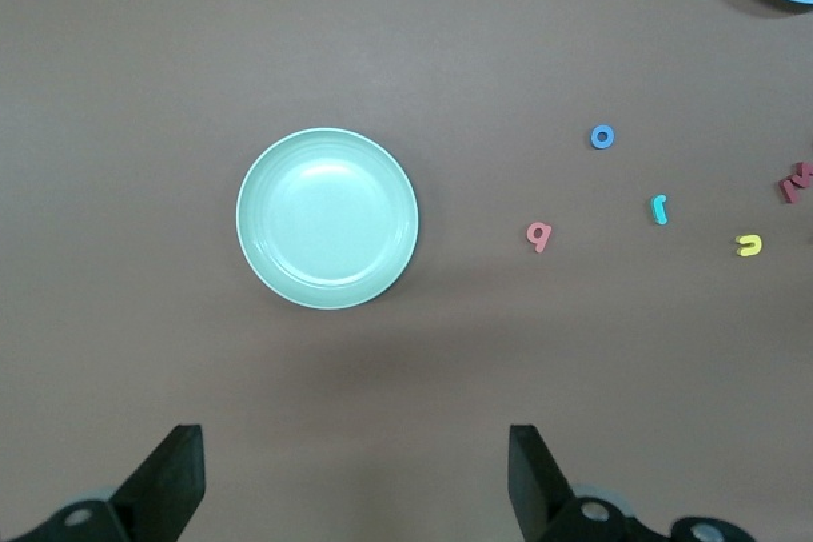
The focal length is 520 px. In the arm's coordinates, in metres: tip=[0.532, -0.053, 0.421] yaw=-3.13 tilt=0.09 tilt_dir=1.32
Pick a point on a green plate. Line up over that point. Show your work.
Green plate: pixel (327, 218)
Where the gripper would land: (390, 228)
Offset right in the image ~ -0.070 m
Offset up in the image ~ 0.012 m
Image right, in the arm's axes = (cos(yaw), sin(yaw)) = (cos(-3.13), sin(-3.13)) = (-1.000, -0.012)
Image up, in the arm's axes = (-sin(yaw), cos(yaw)) = (0.012, -1.000)
Move = offset right * image right + offset up * image up = -0.070 * (-1.000, -0.012) + 0.012 * (0.012, -1.000) = (0.070, -0.011) m
Goal = tip + move = (0.532, -0.053) + (0.070, -0.011) = (0.602, -0.064) m
Distance to move = sqrt(0.070**2 + (-0.011)**2) = 0.071 m
Lined up before the move (within 0.02 m)? 0.071 >= 0.02, so no
